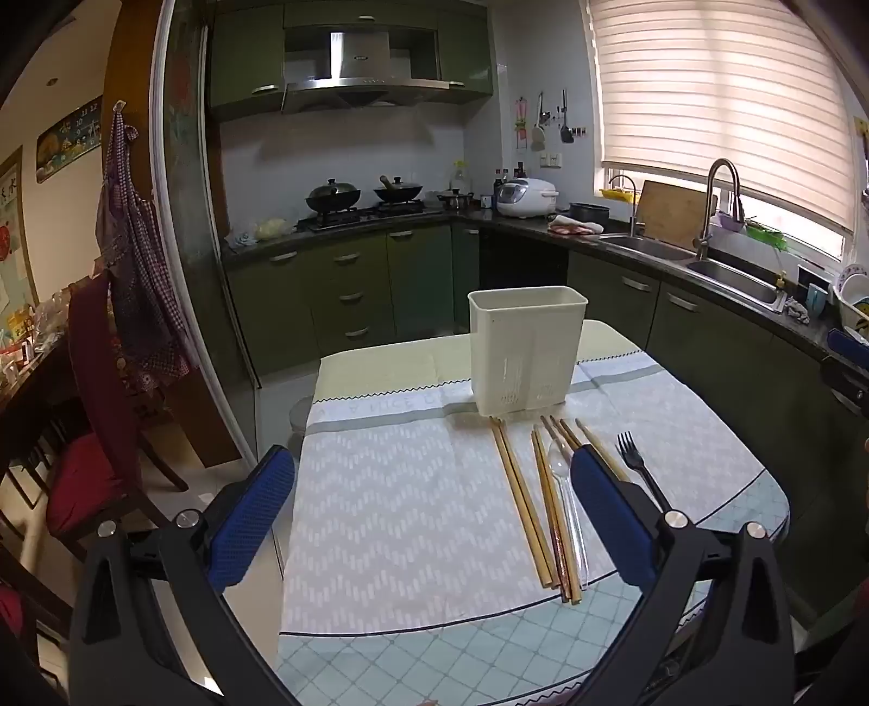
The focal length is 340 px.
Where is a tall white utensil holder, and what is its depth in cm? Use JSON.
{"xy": [526, 332], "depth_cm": 38.2}
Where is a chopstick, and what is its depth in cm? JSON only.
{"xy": [532, 528], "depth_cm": 29.3}
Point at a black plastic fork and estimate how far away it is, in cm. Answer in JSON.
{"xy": [629, 449], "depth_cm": 36.0}
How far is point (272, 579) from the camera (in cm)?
81.7
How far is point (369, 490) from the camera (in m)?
0.350
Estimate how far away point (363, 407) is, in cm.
48.1
